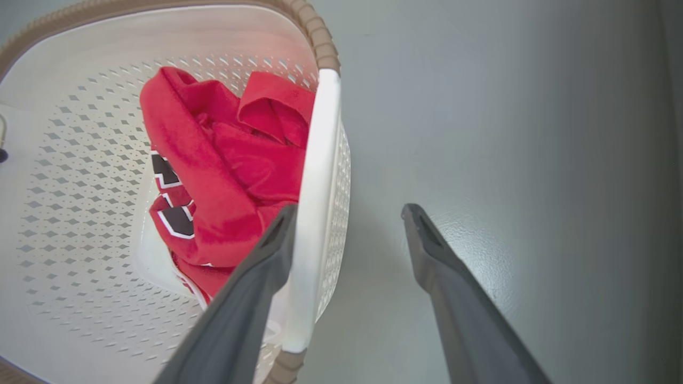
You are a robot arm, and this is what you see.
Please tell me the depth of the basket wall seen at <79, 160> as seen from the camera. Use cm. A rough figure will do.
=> Roughly 24 cm
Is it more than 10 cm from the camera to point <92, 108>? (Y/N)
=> Y
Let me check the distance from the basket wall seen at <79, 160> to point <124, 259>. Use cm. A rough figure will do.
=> Roughly 11 cm
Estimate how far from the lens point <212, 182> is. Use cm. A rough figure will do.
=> Roughly 18 cm
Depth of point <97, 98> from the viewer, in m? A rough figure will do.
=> Roughly 0.22 m
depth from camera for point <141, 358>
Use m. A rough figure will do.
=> Roughly 0.19 m
